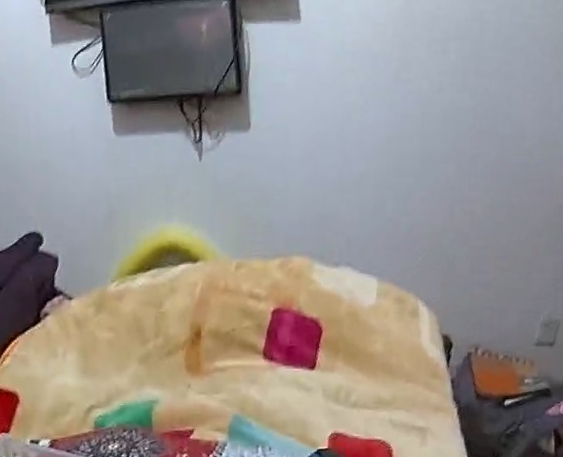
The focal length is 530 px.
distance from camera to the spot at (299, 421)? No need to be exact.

Its depth is about 654 millimeters.

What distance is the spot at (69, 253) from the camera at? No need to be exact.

It's about 1665 millimeters away.

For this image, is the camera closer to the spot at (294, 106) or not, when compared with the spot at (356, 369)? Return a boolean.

False

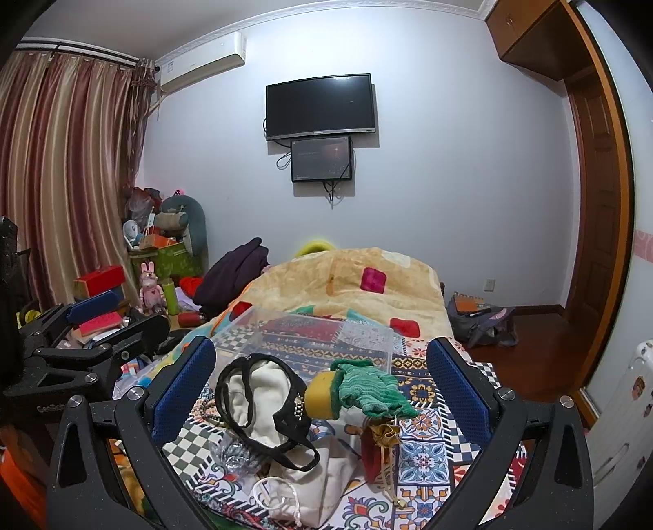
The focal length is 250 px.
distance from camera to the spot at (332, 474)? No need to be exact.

Its depth is about 183 millimeters.

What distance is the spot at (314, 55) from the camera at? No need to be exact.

It's about 1325 millimeters away.

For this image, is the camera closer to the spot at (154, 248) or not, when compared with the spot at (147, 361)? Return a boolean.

False

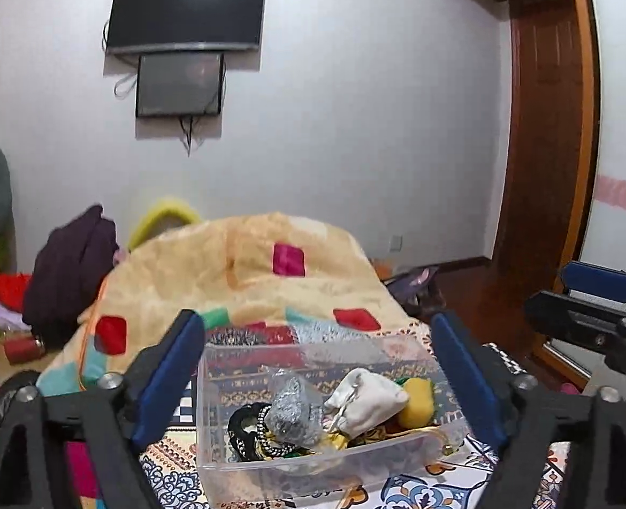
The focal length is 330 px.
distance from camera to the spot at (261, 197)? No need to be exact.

Its depth is about 1613 millimeters.

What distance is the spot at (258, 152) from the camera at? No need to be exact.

It's about 1523 millimeters away.

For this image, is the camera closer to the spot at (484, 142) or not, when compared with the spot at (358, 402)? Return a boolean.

False

